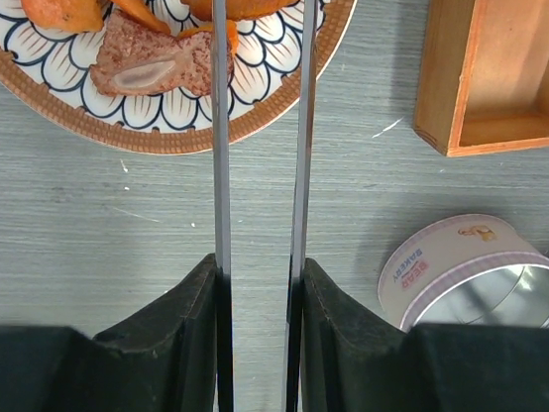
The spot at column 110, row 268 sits 31.1 centimetres from the camera.
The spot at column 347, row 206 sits 31.0 centimetres from the camera.
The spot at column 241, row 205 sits 29.7 centimetres from the camera.
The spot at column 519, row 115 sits 27.9 centimetres from the camera.
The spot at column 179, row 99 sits 23.4 centimetres from the camera.
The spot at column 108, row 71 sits 21.3 centimetres from the camera.
